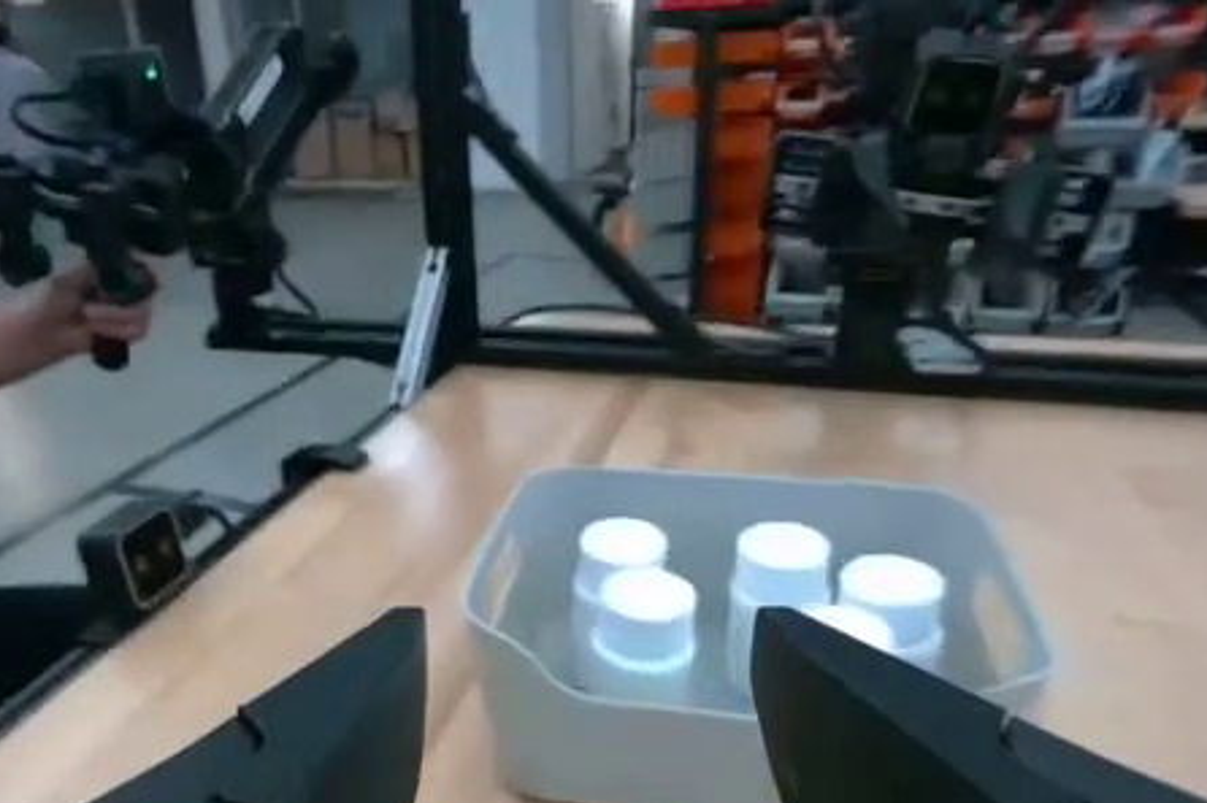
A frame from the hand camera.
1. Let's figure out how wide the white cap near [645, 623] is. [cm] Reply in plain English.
Edge to edge, the white cap near [645, 623] spans 3.4 cm.
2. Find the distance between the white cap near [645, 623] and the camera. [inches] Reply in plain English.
The distance from the camera to the white cap near [645, 623] is 12.4 in.
